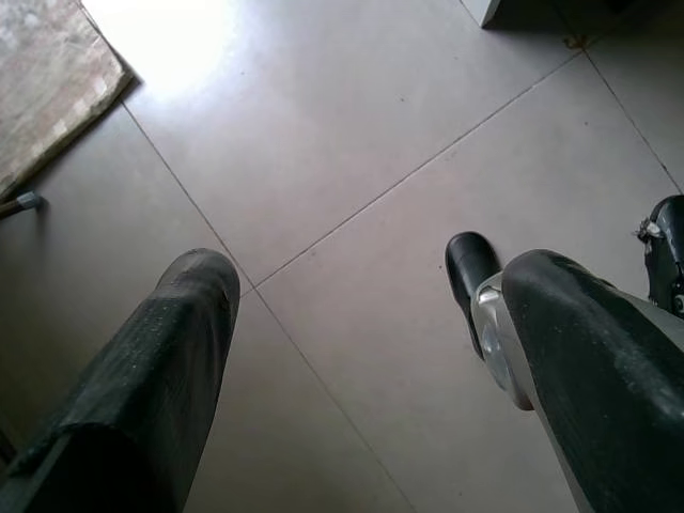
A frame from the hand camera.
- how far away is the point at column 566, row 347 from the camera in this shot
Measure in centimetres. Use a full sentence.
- The point at column 566, row 347 has a depth from the camera of 7.5 centimetres.
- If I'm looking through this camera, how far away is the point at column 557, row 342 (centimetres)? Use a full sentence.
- The range from the camera to the point at column 557, row 342 is 7.8 centimetres.
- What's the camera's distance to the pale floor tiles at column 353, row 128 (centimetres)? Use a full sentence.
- The z-distance from the camera to the pale floor tiles at column 353, row 128 is 63.9 centimetres.
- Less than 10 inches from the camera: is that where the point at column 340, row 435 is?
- No.
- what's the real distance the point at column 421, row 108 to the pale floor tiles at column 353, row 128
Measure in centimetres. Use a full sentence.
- As the crow flies, the point at column 421, row 108 to the pale floor tiles at column 353, row 128 is 10.2 centimetres.
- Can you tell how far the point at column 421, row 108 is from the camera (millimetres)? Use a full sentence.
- The point at column 421, row 108 lies at roughly 619 millimetres from the camera.
